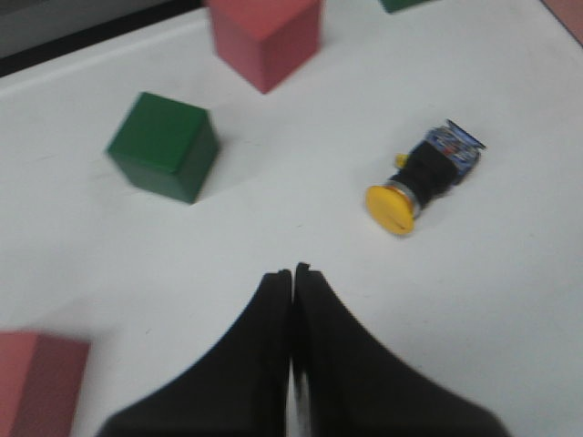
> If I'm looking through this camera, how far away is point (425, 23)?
Approximately 38 centimeters
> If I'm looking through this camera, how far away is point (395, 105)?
Approximately 35 centimeters
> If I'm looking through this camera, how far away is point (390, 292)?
Approximately 29 centimeters
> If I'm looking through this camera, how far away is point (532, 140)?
Approximately 33 centimeters
